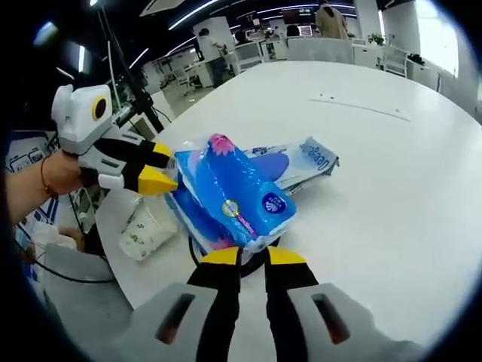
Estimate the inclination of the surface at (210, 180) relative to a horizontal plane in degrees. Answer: 30 deg
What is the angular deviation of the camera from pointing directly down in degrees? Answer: 43 deg
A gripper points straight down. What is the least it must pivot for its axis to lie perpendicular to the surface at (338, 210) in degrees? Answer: 0 deg
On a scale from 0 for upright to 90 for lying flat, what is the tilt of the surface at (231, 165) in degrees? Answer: 64 deg
